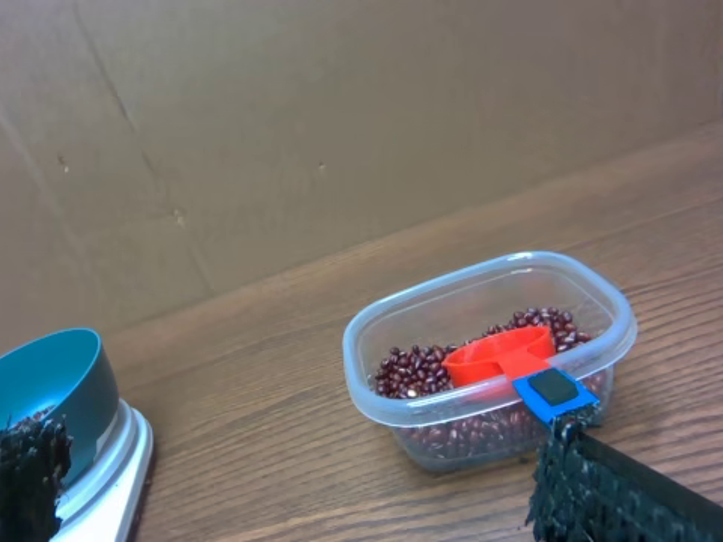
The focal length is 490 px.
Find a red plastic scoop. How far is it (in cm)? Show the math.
Location: (509, 354)
Edge pixels: (449, 373), (553, 342)
Size in pixels = √((553 − 449)² + (373 − 342)²) = 109 px
Actual size ≈ 6.2 cm
Distance from the camera = focal length × actual size / size in pixels = 490 × 6.2 / 109 = 27.9 cm
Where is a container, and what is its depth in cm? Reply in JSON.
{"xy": [469, 426], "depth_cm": 25.6}
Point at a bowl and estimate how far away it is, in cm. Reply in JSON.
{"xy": [54, 374], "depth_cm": 44.1}
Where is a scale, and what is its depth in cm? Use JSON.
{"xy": [97, 505], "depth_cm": 34.0}
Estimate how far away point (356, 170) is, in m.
0.586
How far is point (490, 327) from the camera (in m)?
0.348
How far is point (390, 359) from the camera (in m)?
0.342
